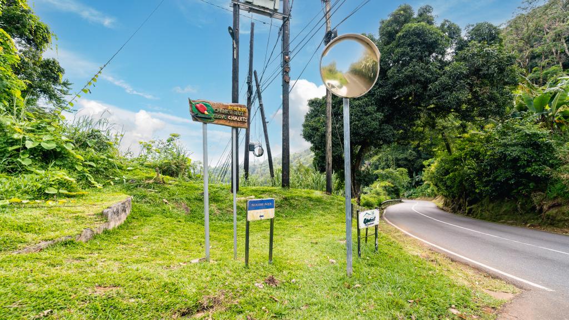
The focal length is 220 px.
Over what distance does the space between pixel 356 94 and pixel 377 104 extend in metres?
10.6

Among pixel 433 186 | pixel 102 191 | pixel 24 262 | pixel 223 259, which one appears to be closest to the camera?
pixel 24 262

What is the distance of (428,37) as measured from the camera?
1123 centimetres

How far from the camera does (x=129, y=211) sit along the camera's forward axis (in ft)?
17.4

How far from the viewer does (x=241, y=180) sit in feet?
35.1

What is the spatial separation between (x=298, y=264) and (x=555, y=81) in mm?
15370

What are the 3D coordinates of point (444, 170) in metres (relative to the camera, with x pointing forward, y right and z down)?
(16.45, 11.82, 0.80)

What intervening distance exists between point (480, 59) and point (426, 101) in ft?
9.06

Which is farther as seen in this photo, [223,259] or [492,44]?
[492,44]

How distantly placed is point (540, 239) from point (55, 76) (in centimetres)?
2091

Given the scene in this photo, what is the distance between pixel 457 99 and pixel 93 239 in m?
13.8

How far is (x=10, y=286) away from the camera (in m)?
2.08

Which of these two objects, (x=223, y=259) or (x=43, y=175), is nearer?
(x=223, y=259)

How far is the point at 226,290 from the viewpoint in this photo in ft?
9.10

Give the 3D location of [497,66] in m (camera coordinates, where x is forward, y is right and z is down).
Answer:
(10.39, 9.90, -4.36)

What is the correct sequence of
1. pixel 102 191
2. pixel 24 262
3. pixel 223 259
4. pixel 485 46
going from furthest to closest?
pixel 485 46
pixel 102 191
pixel 223 259
pixel 24 262

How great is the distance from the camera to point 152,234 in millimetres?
4602

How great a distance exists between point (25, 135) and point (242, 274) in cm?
618

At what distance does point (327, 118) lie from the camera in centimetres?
1011

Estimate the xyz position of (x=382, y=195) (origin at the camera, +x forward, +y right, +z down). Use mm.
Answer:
(33406, 14688, 5285)

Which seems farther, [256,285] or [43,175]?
[43,175]

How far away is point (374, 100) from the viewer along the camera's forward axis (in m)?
12.3

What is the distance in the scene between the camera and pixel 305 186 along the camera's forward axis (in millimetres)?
11570
